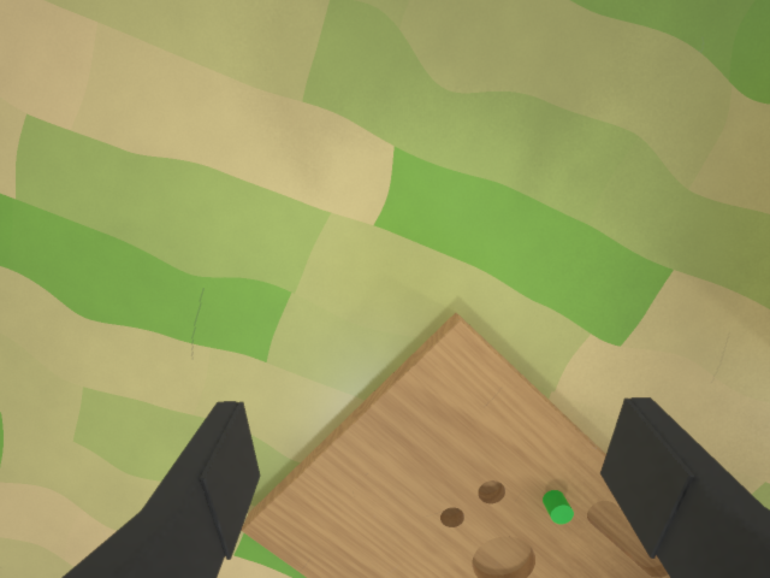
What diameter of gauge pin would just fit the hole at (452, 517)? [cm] 1.2
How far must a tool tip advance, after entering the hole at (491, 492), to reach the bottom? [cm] 0.7
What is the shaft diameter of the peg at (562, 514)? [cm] 1.1
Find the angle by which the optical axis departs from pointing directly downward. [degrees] 14
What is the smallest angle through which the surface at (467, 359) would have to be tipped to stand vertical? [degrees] 90
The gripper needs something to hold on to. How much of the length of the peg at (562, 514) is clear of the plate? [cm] 1.0
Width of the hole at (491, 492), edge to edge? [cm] 1.4
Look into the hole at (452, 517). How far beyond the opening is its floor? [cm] 0.7
